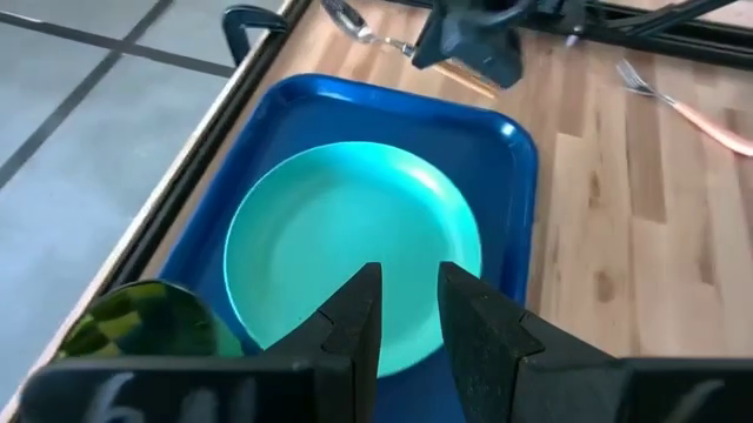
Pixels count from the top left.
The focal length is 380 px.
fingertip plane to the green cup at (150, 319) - 0.119 m
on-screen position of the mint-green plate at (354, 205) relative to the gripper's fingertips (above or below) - above
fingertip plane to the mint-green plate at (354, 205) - 0.315 m
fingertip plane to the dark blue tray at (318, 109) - 0.436 m
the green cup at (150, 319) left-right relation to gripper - left
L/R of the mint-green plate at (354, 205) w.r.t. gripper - left
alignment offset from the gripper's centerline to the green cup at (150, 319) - 0.165 m to the left / 0.098 m down
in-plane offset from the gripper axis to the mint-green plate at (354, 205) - 0.039 m to the left / 0.082 m down
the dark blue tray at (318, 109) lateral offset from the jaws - 0.094 m to the left
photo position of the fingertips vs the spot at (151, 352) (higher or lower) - higher
